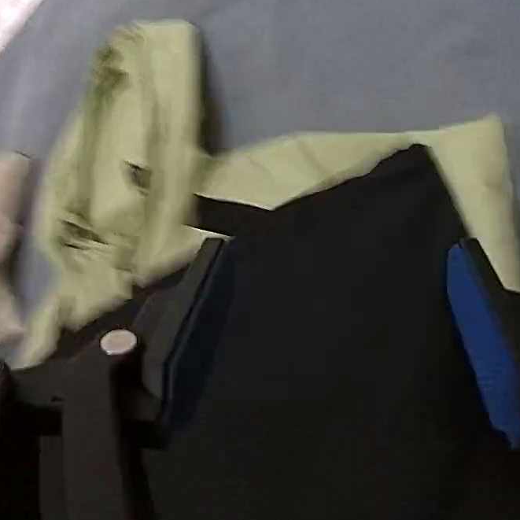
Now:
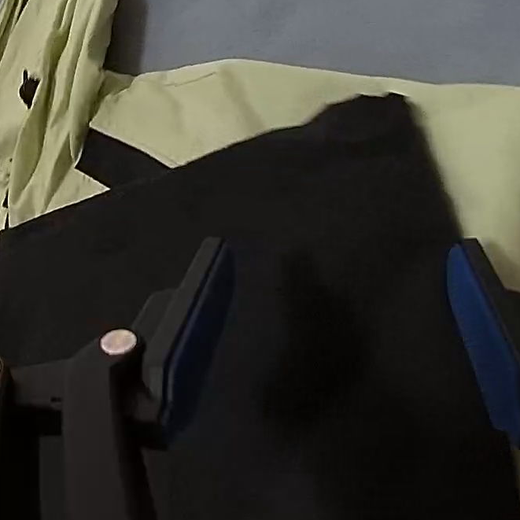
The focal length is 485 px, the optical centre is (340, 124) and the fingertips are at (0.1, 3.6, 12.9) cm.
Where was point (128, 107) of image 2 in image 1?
[227, 176]
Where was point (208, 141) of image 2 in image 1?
[293, 192]
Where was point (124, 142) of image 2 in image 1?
[230, 201]
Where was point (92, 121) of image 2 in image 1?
[199, 190]
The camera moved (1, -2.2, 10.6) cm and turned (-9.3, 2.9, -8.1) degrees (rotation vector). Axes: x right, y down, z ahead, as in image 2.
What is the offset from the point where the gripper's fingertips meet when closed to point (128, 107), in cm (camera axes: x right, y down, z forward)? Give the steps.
Match in image 1: (227, 176)
Lens distortion: too large to triangulate
Depth by eye ≈ 23.3 cm
Right of the camera ≈ -10.9 cm
Down from the camera ≈ -0.9 cm
Offset = (right, down, depth) - fingertips = (-10.9, -0.9, 23.3) - (0.1, 3.6, 12.9) = (-11.0, -4.5, 10.4) cm
Between the fingers? no
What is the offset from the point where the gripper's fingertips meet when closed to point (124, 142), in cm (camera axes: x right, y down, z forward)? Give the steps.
Match in image 1: (230, 201)
Lens distortion: too large to triangulate
Depth by eye ≈ 22.6 cm
Right of the camera ≈ -10.8 cm
Down from the camera ≈ 0.9 cm
Offset = (right, down, depth) - fingertips = (-10.8, 0.9, 22.6) - (0.1, 3.6, 12.9) = (-10.9, -2.7, 9.7) cm
Between the fingers? no
